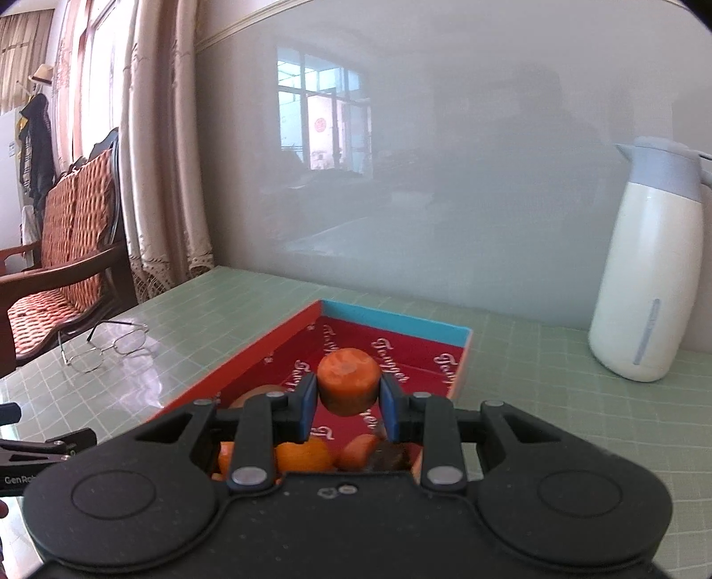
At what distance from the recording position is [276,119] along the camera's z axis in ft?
1.732

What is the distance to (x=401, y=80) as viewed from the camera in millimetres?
399

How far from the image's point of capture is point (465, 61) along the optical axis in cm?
34.3

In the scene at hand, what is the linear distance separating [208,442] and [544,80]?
0.489m

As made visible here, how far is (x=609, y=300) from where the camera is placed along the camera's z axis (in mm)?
284

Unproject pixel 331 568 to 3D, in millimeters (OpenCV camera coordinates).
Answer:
(-2, 38, 36)

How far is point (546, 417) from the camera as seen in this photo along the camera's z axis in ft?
0.816

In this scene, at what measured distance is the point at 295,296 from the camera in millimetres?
510

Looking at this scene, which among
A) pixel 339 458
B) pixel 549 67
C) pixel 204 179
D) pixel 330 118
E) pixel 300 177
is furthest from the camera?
pixel 204 179

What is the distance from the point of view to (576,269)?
1.222ft

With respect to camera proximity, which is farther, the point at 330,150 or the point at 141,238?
the point at 141,238

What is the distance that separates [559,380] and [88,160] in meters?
1.461

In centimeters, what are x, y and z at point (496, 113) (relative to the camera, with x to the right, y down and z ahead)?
(19.5, -25.2, 35.6)

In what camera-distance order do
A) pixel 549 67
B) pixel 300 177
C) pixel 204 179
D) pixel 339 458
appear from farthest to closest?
pixel 204 179 → pixel 300 177 → pixel 549 67 → pixel 339 458

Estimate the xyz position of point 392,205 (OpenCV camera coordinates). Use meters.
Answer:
(0.067, -0.147, 0.484)

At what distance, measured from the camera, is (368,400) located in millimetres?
120

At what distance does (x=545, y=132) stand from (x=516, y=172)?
7.2 cm

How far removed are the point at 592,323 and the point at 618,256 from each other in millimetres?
95

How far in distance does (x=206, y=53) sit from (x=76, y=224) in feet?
2.524

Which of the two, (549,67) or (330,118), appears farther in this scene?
(330,118)

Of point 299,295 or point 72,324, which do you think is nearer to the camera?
point 299,295

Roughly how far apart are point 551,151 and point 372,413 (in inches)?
15.02

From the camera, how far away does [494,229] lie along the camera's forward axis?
41.8 cm
